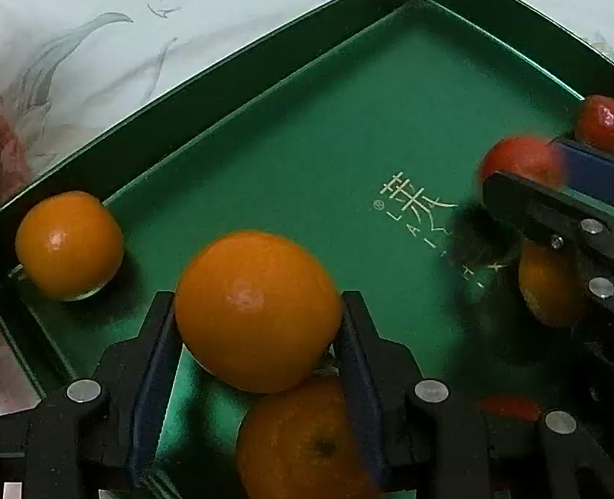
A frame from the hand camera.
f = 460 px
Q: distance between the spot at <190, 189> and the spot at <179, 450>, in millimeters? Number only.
100
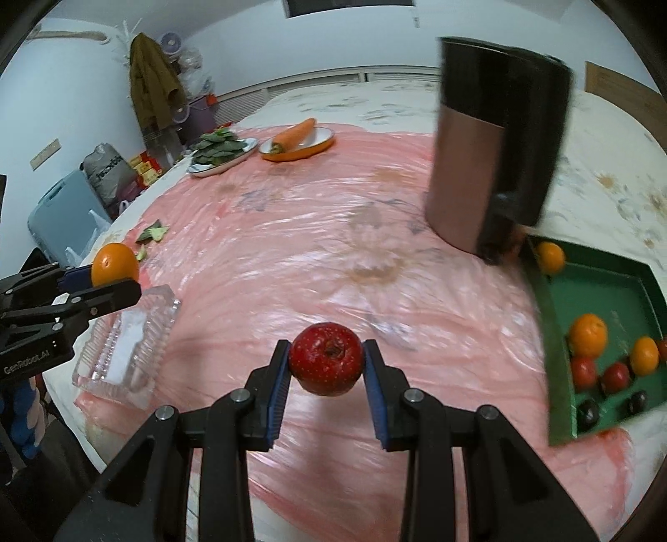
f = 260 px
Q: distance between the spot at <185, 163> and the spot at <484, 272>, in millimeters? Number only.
820
